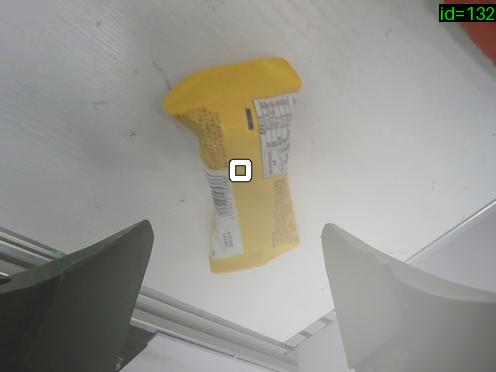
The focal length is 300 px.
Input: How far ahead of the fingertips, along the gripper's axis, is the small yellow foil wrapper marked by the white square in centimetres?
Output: 1.9 centimetres.
